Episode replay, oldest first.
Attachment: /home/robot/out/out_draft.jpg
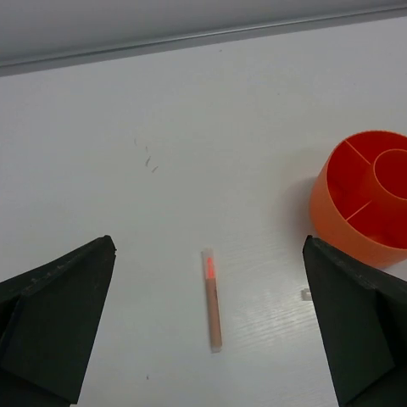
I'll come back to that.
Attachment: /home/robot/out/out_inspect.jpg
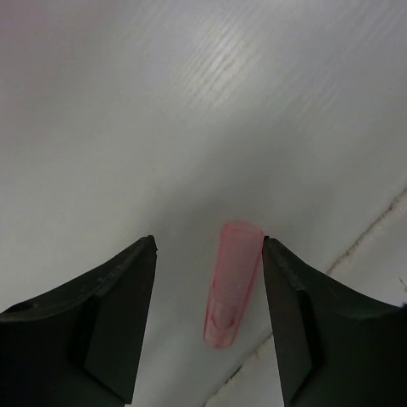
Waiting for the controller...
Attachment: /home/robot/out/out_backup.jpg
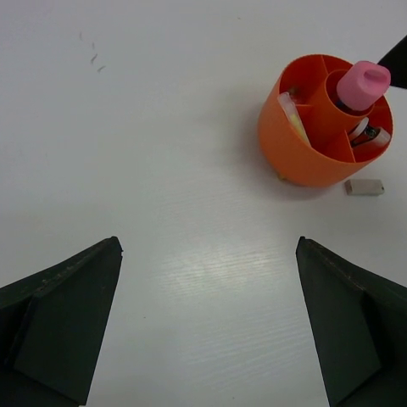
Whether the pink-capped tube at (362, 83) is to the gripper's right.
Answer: Yes.
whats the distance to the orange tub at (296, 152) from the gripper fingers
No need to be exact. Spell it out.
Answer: Ten inches.
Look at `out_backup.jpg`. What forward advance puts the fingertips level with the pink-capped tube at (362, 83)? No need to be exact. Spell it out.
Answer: Eight inches.
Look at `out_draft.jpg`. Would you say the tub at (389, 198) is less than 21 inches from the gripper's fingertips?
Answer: Yes.
